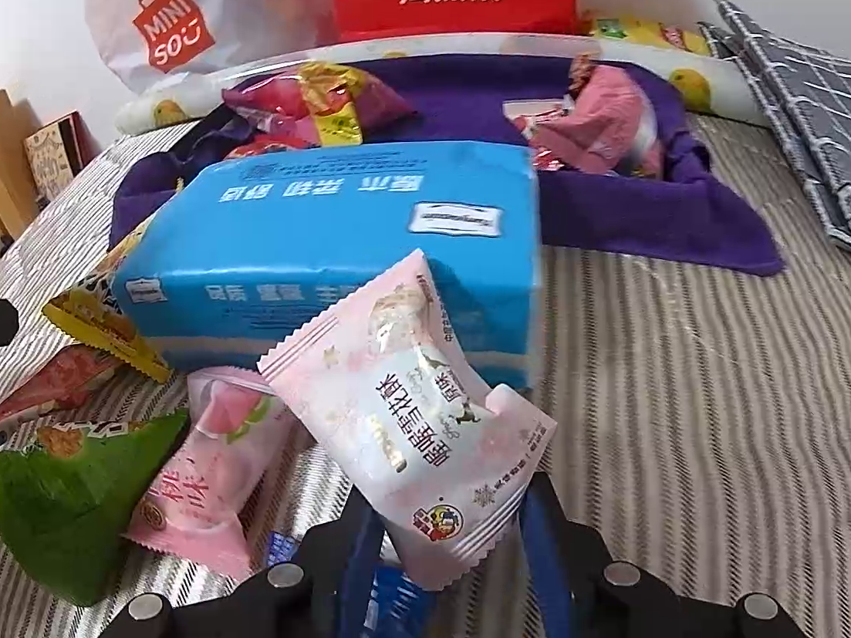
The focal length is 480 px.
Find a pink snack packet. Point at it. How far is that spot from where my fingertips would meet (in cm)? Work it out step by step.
Where the fingertips would meet: at (455, 496), depth ≈ 12.9 cm
Pink snack packet: at (444, 454), depth ≈ 10.1 cm
Forward = object depth - fingertip depth = 10.1 - 12.9 = -2.8 cm
Right of the fingertips ≈ -0.3 cm
Down from the fingertips ≈ -1.8 cm
Total distance = sqrt(forward^2 + right^2 + down^2) = sqrt((-2.8)^2 + (-0.3)^2 + (-1.8)^2) = 3.3 cm
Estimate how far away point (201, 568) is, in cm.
13.3
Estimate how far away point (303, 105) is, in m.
0.25
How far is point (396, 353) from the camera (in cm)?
10.7
